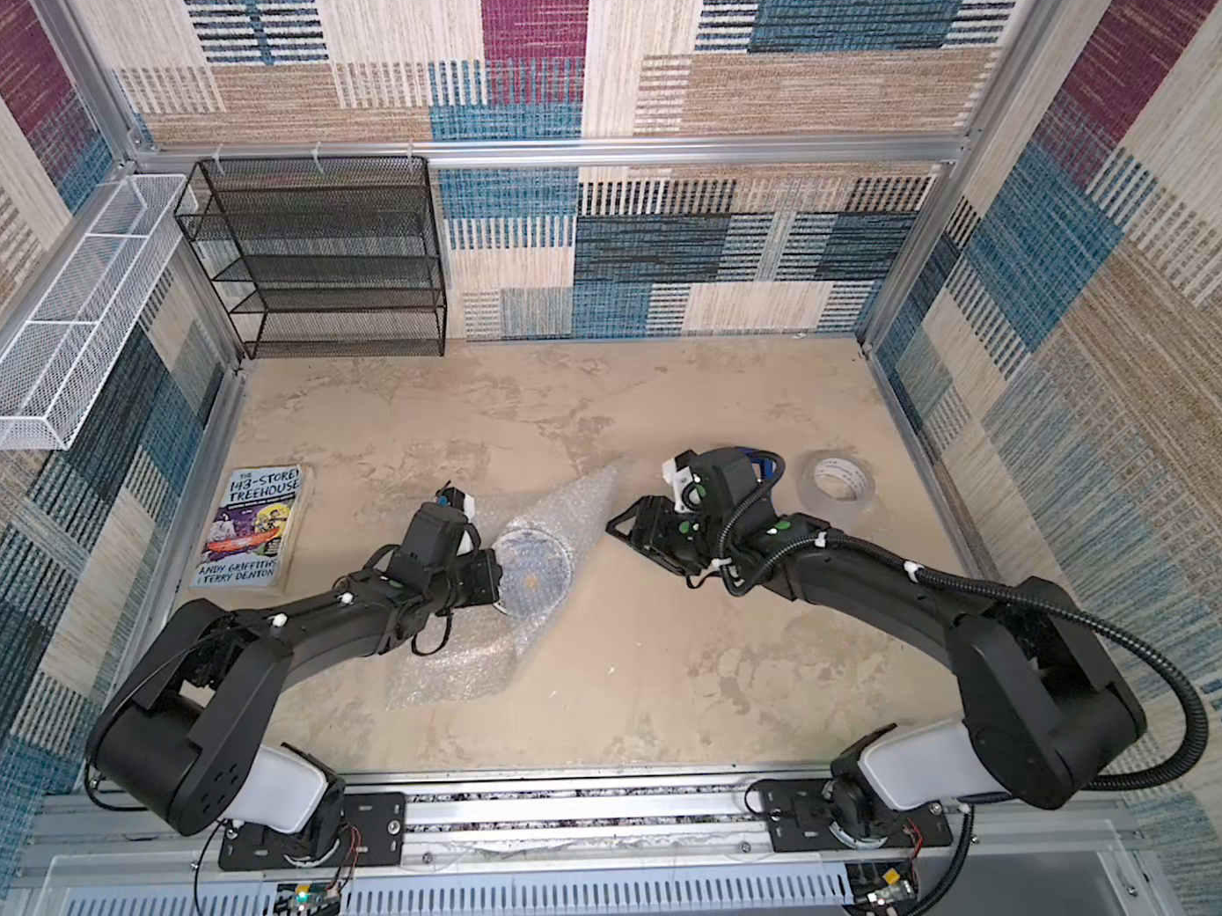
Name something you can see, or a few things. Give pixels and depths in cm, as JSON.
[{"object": "aluminium front rail frame", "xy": [577, 845], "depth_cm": 74.5}, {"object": "black wire shelf rack", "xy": [307, 256], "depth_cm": 112.1}, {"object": "white wire mesh basket", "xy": [49, 377], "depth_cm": 72.9}, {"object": "colourful treehouse book", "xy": [255, 510], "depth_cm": 99.2}]
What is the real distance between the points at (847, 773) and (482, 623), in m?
0.452
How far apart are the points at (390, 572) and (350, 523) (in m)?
0.306
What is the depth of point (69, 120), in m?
0.843
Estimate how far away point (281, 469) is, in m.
1.029
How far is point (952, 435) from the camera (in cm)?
105.1
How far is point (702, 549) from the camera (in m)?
0.758
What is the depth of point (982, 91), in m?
0.911
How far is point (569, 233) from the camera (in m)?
1.099
